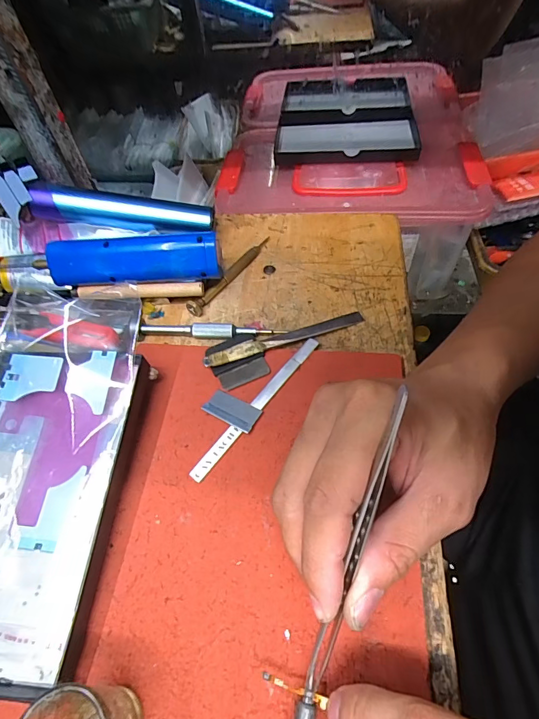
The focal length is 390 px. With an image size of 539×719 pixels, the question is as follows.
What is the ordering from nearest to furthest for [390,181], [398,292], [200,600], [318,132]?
[200,600], [398,292], [390,181], [318,132]

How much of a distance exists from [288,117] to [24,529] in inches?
21.07

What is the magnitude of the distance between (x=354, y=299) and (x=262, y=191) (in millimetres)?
225

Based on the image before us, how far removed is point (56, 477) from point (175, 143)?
1.986ft

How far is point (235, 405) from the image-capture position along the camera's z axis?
0.848ft

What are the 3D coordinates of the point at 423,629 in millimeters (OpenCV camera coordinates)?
(73, 128, 184)

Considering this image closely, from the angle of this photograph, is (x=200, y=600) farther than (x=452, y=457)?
Yes

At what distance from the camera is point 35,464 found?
22.4 cm

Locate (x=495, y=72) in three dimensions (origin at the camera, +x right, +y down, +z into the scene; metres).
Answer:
(0.275, -0.350, 0.474)

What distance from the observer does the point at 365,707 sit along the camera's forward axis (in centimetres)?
14.0

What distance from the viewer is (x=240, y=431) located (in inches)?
9.76

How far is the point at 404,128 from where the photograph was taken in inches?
19.51

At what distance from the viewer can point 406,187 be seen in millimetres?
438

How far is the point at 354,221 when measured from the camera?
367 mm

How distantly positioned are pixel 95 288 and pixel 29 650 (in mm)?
228

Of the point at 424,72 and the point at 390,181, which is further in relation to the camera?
the point at 424,72

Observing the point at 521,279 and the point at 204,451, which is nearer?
the point at 204,451

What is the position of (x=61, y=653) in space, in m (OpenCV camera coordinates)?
(-0.097, 0.138, 0.182)

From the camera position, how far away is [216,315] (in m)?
0.32

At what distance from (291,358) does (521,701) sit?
0.29 m

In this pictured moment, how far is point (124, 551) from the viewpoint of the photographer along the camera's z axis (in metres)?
0.21

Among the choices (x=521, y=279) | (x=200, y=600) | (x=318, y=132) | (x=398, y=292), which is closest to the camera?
(x=200, y=600)

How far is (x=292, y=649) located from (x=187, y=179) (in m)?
0.53
